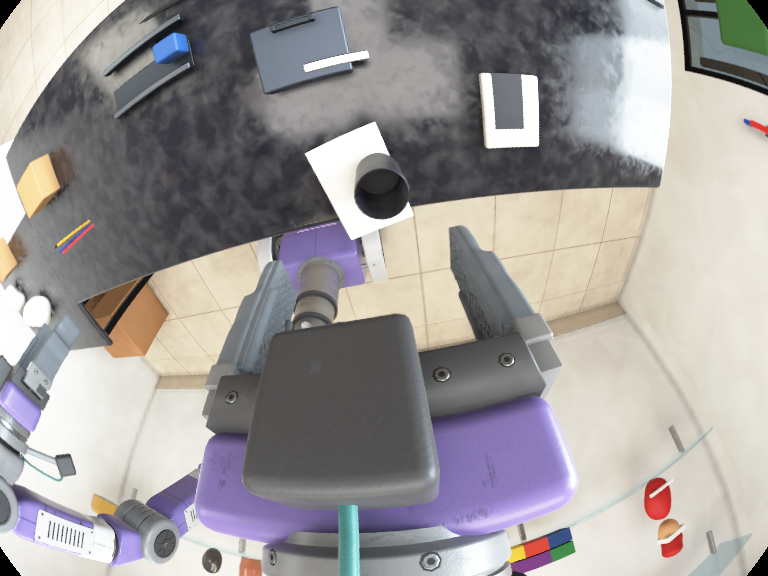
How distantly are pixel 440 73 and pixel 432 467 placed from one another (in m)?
0.578

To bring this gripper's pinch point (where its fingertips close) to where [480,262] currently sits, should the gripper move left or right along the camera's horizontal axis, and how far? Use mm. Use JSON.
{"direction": "right", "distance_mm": 51}

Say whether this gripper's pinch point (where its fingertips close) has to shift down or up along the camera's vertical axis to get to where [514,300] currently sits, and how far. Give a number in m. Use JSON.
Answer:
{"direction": "down", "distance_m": 0.019}

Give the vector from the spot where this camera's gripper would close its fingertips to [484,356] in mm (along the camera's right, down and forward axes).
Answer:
(36, 32, -88)

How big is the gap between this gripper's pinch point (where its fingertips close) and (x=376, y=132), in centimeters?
42.6

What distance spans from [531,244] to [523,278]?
0.860ft

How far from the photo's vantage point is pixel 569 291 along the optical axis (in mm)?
1815

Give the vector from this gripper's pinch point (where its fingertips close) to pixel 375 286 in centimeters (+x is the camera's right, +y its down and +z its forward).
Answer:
(-4.1, 0.5, 149.7)

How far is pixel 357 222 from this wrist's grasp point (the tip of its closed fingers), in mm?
458

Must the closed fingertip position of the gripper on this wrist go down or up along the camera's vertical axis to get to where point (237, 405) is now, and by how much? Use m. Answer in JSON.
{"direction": "down", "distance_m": 0.048}

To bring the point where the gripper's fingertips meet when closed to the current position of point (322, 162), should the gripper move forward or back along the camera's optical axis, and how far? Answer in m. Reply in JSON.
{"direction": "forward", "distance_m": 0.348}

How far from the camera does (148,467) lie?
4.569 ft

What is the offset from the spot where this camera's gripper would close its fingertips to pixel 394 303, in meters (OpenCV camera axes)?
(0.075, 0.111, 1.591)

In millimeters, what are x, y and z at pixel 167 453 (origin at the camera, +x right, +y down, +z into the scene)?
(-1783, 1363, 1518)

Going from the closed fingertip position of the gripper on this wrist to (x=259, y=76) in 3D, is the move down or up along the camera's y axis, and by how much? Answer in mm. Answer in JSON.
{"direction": "up", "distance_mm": 350}

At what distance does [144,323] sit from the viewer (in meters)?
1.398

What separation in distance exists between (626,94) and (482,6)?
433mm

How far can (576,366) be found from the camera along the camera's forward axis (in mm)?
1634

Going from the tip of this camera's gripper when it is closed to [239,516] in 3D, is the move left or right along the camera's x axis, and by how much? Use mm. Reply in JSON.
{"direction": "left", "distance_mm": 23}

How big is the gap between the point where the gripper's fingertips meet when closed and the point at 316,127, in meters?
0.441
